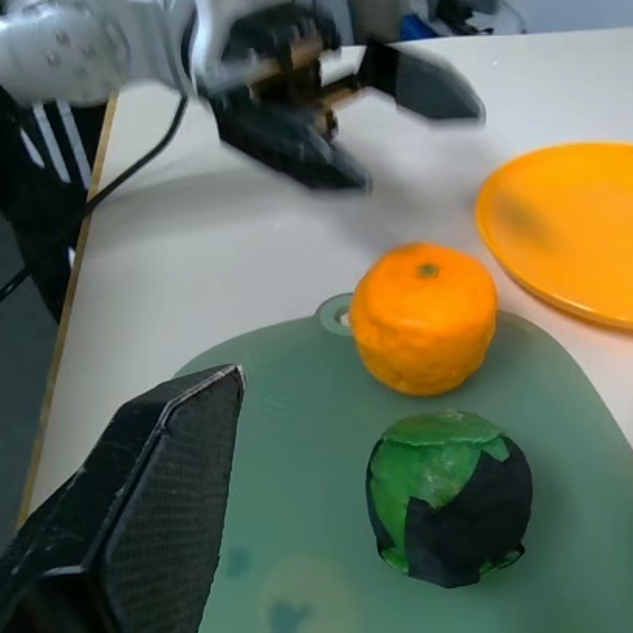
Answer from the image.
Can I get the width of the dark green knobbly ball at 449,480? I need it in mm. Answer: 58 millimetres
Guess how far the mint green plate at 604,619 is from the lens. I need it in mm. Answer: 222 millimetres
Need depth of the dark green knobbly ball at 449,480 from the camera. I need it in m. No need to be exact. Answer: 0.20 metres
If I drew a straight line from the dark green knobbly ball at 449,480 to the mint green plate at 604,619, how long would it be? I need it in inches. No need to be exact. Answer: 3 inches
